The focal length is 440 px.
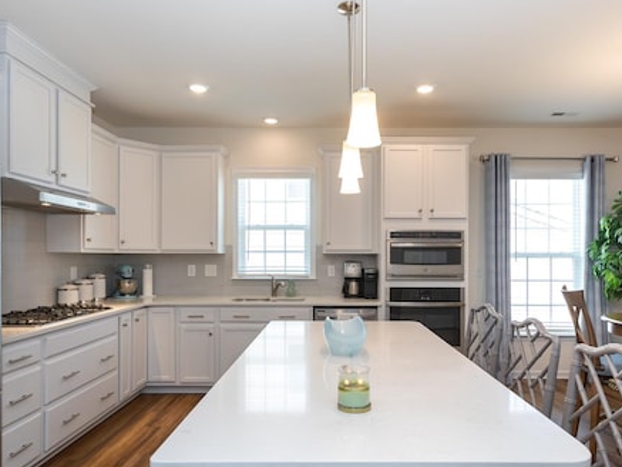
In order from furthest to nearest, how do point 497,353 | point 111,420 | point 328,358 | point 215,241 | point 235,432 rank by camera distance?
point 215,241, point 111,420, point 497,353, point 328,358, point 235,432

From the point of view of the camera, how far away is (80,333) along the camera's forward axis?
291cm

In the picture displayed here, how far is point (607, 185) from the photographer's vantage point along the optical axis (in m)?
4.62

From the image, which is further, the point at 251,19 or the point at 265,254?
the point at 265,254

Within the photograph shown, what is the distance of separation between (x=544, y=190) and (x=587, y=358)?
360cm

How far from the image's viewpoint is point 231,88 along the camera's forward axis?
142 inches

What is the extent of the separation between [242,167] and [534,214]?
122 inches

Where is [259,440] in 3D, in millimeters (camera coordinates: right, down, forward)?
(-117, 474, 986)

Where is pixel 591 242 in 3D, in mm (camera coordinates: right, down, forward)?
(2795, 101, 4424)

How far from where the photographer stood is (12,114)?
8.53 ft

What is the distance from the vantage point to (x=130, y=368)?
3.67 meters

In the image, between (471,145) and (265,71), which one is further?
(471,145)

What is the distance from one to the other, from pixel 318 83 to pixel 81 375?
269 cm

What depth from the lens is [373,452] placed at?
0.93 metres

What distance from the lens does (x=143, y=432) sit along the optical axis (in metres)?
3.15

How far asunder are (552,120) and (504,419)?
4.08 metres

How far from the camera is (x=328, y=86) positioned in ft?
11.6

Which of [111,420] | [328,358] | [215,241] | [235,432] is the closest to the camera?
[235,432]

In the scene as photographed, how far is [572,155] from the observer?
15.1 feet

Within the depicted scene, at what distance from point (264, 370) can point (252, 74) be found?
2398 mm

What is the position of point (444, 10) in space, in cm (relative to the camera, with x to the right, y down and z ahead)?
(73, -120, 249)

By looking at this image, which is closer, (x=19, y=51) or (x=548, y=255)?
(x=19, y=51)

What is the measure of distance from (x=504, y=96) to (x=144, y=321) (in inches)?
144
